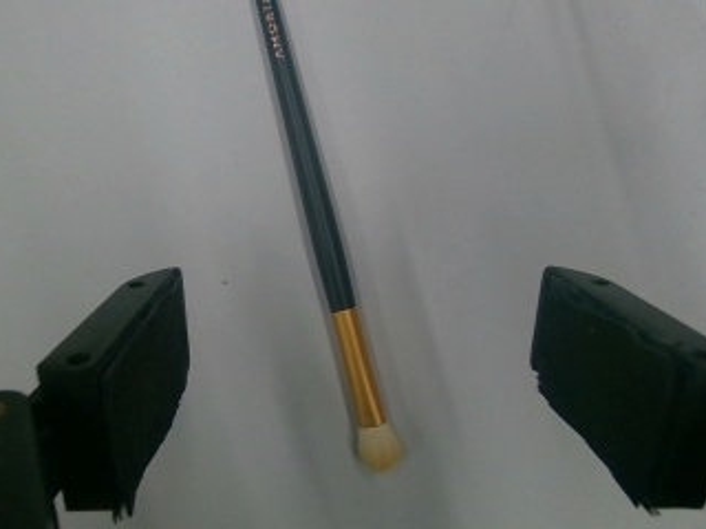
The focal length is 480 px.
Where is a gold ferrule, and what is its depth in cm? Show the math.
Location: (360, 380)
Edges: (342, 310), (373, 425)
Span in pixels = √((373 - 342)² + (425 - 310)²) = 119 px
Actual span ≈ 3.4 cm
Depth = focal length · actual span / span in pixels = 480 · 3.4 / 119 = 13.7 cm
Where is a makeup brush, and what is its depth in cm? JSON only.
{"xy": [378, 439], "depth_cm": 13.5}
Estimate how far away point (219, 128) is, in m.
0.138
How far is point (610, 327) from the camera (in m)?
0.075
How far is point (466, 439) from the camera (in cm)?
14.1
